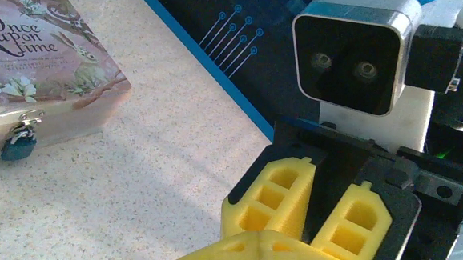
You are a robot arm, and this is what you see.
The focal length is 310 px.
> If this photo were placed immediately to the right of another photo, would the padlock be closer to the join than to this photo's outer edge?
Yes
> Should a centred tool travel towards or away from the right side of the frame to grab the padlock?
Away from
